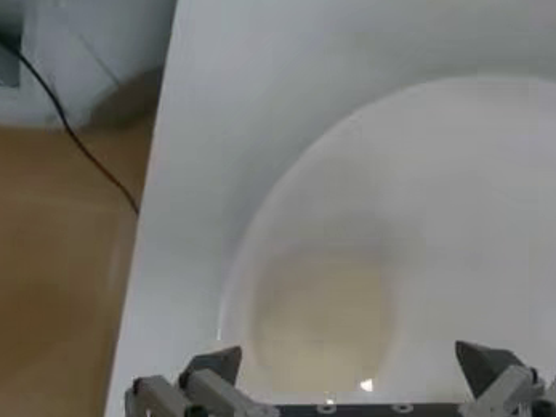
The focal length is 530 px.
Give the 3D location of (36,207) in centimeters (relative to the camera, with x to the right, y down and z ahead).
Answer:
(-46.3, 0.0, 106.3)

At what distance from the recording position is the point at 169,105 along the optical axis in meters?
0.31

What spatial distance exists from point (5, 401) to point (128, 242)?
0.40 metres

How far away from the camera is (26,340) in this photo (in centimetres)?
106.6

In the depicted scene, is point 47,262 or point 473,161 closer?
point 473,161

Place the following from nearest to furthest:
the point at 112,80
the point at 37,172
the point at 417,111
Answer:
the point at 417,111, the point at 112,80, the point at 37,172

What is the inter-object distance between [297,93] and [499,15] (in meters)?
0.13

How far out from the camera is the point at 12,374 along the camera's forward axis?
106.6cm

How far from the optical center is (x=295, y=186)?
0.29 meters

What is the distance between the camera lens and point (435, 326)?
305mm

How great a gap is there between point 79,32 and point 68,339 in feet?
1.91

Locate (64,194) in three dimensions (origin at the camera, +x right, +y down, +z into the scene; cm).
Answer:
(-40.8, -2.5, 106.2)

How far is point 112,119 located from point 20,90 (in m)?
0.22

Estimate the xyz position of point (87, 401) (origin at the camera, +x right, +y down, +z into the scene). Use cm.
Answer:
(-37.6, 38.3, 106.4)

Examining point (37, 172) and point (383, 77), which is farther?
point (37, 172)

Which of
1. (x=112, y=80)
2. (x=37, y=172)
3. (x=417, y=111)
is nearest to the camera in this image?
(x=417, y=111)

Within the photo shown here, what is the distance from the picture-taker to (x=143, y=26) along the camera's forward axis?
82.5 centimetres

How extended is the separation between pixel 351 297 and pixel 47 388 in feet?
3.15

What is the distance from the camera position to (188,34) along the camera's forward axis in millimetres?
308

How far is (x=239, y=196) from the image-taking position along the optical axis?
30.9 cm

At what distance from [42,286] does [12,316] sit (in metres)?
0.08

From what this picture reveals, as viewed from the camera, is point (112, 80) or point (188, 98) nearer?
point (188, 98)

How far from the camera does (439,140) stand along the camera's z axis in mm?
292
